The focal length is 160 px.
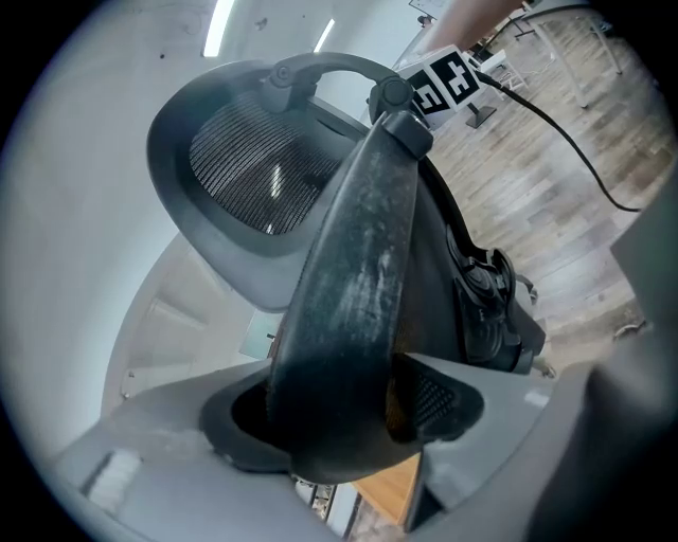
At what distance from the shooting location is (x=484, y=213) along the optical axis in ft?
3.100

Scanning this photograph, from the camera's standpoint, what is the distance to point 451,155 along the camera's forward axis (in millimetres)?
1521

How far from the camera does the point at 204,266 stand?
11.413 feet

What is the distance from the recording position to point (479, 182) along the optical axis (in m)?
1.048

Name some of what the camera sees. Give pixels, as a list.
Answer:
- mesh headrest [255, 175]

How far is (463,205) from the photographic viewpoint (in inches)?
46.19

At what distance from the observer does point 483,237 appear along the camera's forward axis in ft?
2.975

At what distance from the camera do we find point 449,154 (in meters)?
1.572
